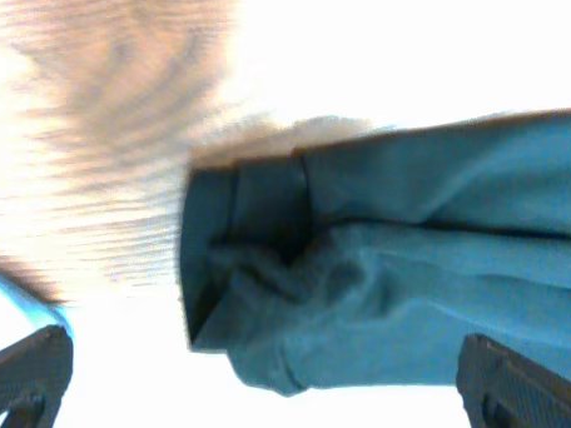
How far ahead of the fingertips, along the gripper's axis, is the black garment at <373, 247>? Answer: 9.1 cm
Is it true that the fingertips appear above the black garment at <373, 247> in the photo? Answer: no
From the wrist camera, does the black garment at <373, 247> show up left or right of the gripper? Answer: right
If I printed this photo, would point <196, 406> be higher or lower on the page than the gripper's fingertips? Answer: lower
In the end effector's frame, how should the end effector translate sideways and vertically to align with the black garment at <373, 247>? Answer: right: 5.0 cm, down: 3.0 cm
